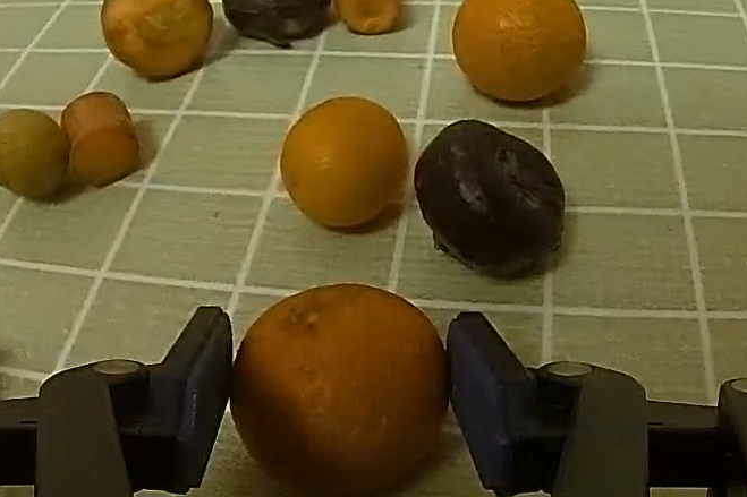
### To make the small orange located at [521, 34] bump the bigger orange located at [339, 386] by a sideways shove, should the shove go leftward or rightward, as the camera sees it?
Leftward

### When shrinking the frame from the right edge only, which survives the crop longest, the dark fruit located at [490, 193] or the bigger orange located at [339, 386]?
The bigger orange

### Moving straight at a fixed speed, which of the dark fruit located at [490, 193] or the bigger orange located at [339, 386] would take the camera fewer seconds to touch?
The bigger orange

